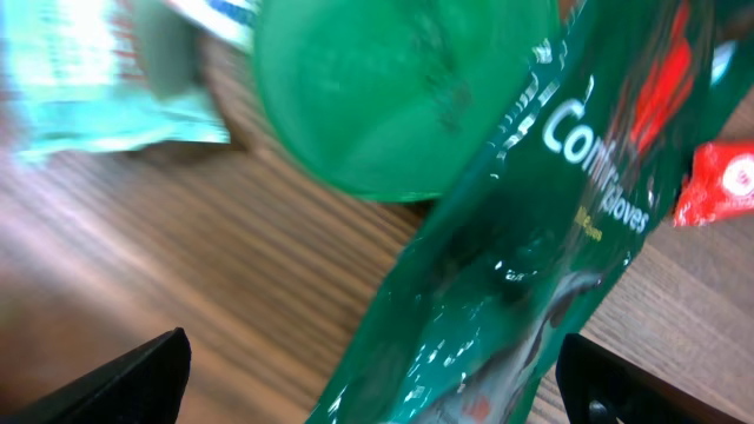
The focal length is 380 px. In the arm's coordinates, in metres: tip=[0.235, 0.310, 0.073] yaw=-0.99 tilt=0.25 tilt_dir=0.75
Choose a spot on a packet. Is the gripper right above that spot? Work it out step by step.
Packet: pixel (100, 58)
Going straight down, the gripper lands at: (381, 253)
Error right in the picture ≈ -0.096 m
Error up in the picture ≈ 0.078 m
Picture right, in the arm's axes = (cos(yaw), sin(yaw)) = (cos(-0.99), sin(-0.99)) = (0.549, -0.836)
Picture up, in the arm's axes = (-sin(yaw), cos(yaw)) = (0.836, 0.549)
Move = error right * picture right + error up * picture up = -0.096 * (0.549, -0.836) + 0.078 * (0.836, 0.549) = (0.013, 0.123) m
New position = tip + move = (0.235, 0.310) + (0.013, 0.123) = (0.248, 0.433) m
Distance to move = sqrt(0.013^2 + 0.123^2) = 0.124 m
Lined up (within 0.02 m)? 0.124 >= 0.02, so no
